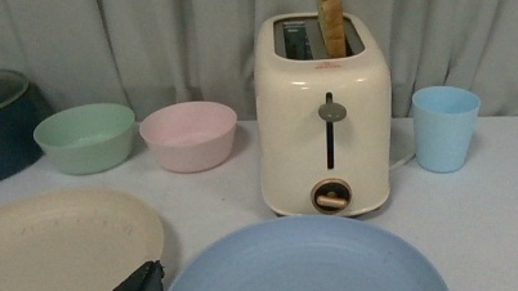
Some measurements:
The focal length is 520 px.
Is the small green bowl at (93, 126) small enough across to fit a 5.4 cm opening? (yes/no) No.
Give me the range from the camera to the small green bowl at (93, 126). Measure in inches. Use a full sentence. The distance from the camera to the small green bowl at (93, 126) is 26.7 in.
